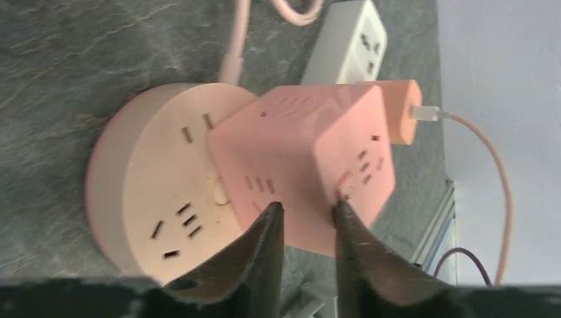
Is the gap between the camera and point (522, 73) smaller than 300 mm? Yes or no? no
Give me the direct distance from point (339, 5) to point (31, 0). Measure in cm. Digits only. 20.4
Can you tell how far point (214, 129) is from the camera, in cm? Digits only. 16.7
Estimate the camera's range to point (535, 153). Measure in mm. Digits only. 541
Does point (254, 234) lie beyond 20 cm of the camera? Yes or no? no
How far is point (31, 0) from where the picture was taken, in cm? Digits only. 13.9
